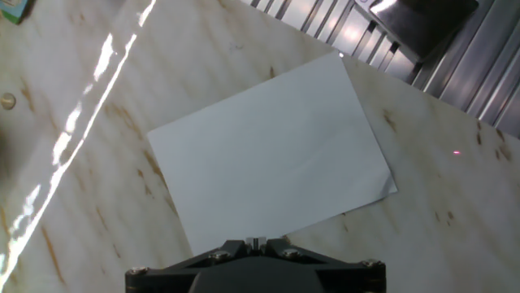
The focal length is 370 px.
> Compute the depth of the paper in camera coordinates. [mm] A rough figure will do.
Roughly 515 mm
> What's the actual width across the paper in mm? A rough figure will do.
Roughly 206 mm
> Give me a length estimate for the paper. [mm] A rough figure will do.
Roughly 293 mm
